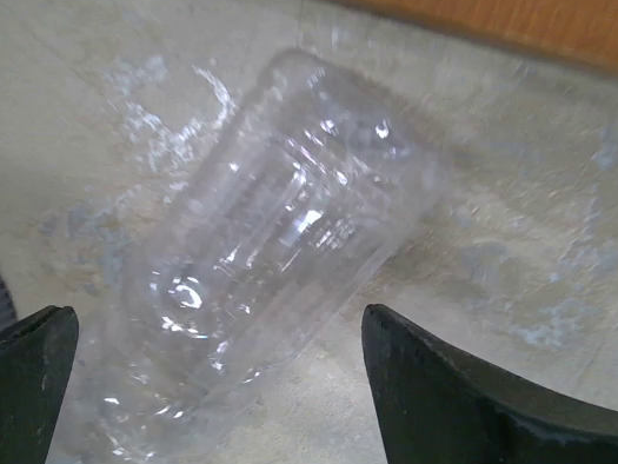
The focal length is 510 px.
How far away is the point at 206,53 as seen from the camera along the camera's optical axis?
18.6 centimetres

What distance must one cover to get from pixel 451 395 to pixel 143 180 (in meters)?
0.148

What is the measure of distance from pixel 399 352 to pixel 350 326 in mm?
76

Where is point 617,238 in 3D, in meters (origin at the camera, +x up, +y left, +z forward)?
(-0.002, -0.099, 0.177)

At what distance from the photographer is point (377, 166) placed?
184 mm

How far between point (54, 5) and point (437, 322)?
192 mm

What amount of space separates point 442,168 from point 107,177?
0.421 feet

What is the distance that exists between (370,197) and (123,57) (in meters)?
0.110

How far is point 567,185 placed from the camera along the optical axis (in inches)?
6.94

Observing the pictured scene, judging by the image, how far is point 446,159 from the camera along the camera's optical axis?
0.591ft

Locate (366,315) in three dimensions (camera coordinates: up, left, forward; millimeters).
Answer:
(-24, -16, 147)

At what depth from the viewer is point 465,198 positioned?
181mm

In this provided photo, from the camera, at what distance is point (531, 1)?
14.8 cm

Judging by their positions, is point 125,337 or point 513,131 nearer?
point 513,131

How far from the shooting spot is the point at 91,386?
0.215 m

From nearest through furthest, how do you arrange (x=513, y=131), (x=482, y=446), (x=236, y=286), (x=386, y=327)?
(x=482, y=446)
(x=386, y=327)
(x=513, y=131)
(x=236, y=286)

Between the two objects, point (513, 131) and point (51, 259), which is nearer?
point (513, 131)

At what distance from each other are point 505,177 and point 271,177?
0.080 meters

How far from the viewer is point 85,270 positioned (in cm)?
20.7

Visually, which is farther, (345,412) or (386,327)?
(345,412)

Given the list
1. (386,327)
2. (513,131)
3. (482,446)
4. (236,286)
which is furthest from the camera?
(236,286)

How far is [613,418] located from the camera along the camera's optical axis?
75 millimetres

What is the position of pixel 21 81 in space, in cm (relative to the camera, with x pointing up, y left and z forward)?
(6.3, 12.0, 19.8)
